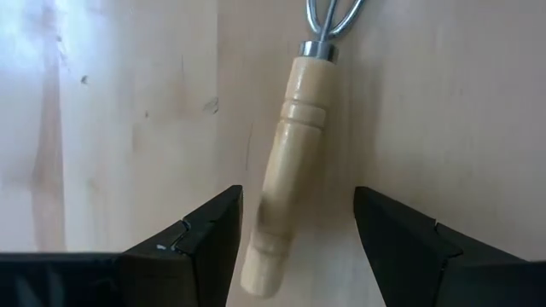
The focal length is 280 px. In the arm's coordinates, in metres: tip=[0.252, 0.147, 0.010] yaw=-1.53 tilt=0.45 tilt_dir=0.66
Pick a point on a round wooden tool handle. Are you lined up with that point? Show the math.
Round wooden tool handle: at (308, 97)
Going straight down, the gripper lands at: (300, 203)
Offset right in the image ≈ 0.005 m
Offset up in the image ≈ 0.041 m
Image right, in the arm's axes = (cos(yaw), sin(yaw)) = (cos(-1.53), sin(-1.53)) = (0.041, -0.999)
Image up, in the arm's axes = (-sin(yaw), cos(yaw)) = (0.999, 0.041)
Move = offset right × image right + offset up × image up = 0.005 × (0.041, -0.999) + 0.041 × (0.999, 0.041) = (0.041, -0.003) m
Target = tip + move = (0.252, 0.147) + (0.041, -0.003) = (0.293, 0.144) m
Distance to move = √(0.041² + (-0.003)²) = 0.041 m
Lined up (within 0.02 m)? 0.041 ≥ 0.02, so no
